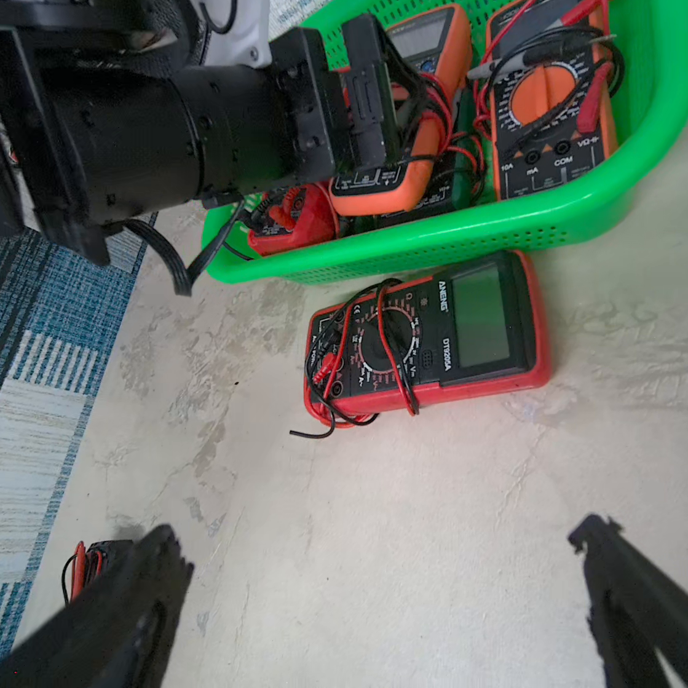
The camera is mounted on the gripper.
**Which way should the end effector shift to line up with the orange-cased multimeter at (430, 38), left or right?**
right

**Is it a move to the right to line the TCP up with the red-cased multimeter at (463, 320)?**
yes

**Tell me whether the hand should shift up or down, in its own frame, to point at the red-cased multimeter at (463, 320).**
down

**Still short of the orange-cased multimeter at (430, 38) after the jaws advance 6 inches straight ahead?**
yes

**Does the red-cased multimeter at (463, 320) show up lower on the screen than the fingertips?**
no

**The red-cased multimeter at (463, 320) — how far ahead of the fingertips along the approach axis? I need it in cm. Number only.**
18.6

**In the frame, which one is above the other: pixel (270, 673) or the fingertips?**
the fingertips

